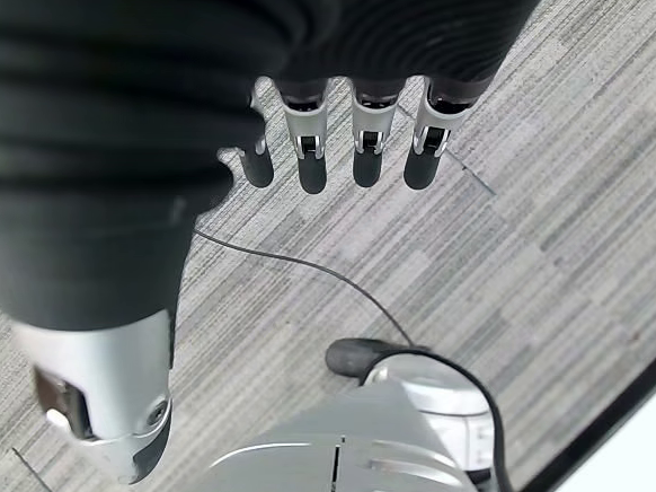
Question: Looking at this photo, what's the depth of the surface at [281, 169] in cm? Just the number.
Answer: 64.4

Question: Between the surface at [185, 222] and the surface at [23, 477], which is further from where the shot was taken?
Answer: surface at [23, 477]

Question: how far between the surface at [543, 479] and the surface at [264, 220]
Give it in cm. Just the number.
Answer: 64.6

Question: Is it more than 30 centimeters from the camera to the surface at [655, 263]?
Answer: yes

Question: Depth estimate for the surface at [264, 220], please. Give it in cm. Just the number.
Answer: 63.7

